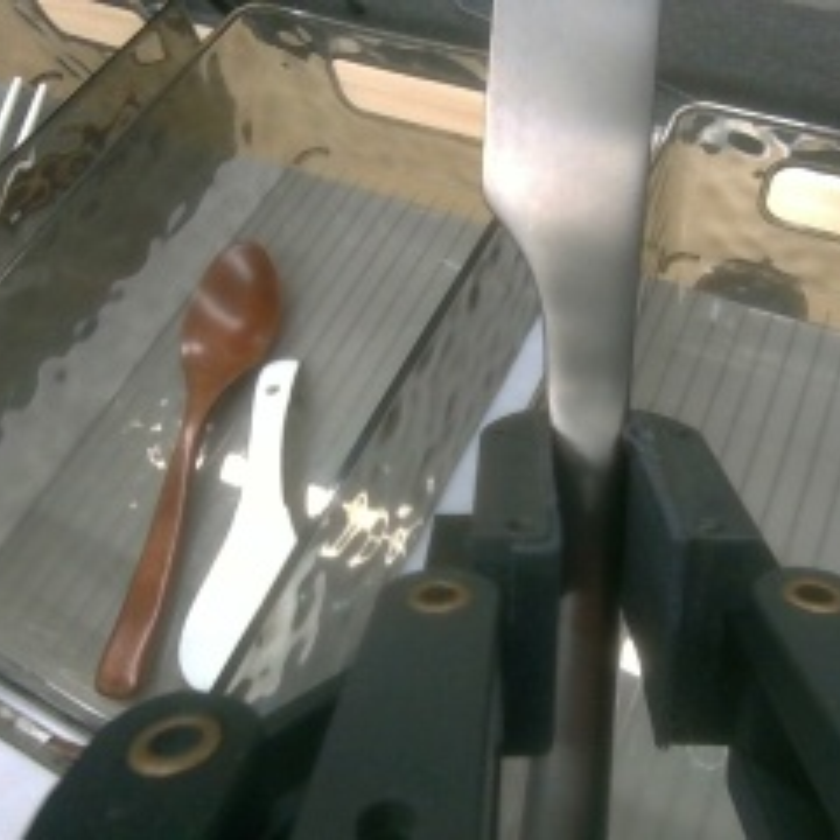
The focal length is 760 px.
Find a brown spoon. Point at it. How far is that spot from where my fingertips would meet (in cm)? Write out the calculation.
Where the fingertips would meet: pixel (577, 465), depth: about 11.2 cm
Brown spoon: pixel (232, 323), depth: about 30.1 cm
Forward = object depth - fingertip depth = 30.1 - 11.2 = 18.9 cm
Right of the fingertips: about -12.2 cm
Down from the fingertips: about -4.5 cm
Distance = sqrt(forward^2 + right^2 + down^2) = sqrt(18.9^2 + (-12.2)^2 + (-4.5)^2) = 22.9 cm
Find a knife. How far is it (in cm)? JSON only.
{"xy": [257, 547], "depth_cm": 26.4}
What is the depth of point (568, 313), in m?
0.084
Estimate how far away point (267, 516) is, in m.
0.268
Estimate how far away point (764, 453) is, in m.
0.276
